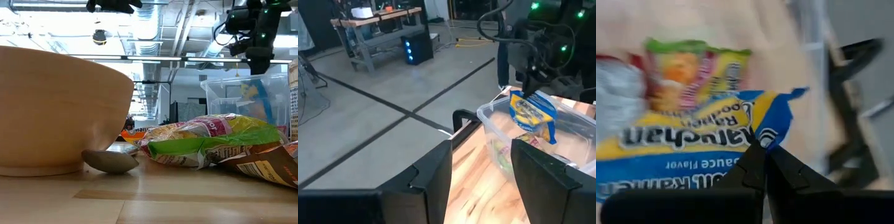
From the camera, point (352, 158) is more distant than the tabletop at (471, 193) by 5 ft.
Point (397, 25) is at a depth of 12 ft.
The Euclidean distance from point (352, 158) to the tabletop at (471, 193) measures 6 ft.
